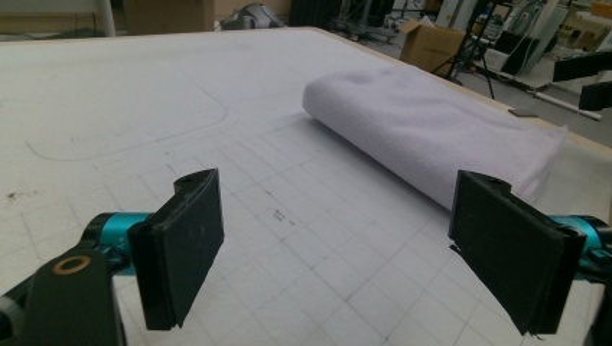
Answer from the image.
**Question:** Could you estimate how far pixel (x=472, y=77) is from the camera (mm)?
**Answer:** 2817

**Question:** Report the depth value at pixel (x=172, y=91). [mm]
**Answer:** 299

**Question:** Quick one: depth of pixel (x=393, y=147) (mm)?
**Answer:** 231

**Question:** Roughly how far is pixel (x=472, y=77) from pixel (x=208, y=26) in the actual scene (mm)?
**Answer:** 2284

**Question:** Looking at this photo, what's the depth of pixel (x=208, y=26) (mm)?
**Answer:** 2187

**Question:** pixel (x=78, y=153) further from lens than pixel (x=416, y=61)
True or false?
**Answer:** False

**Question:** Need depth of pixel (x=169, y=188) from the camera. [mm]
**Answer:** 197

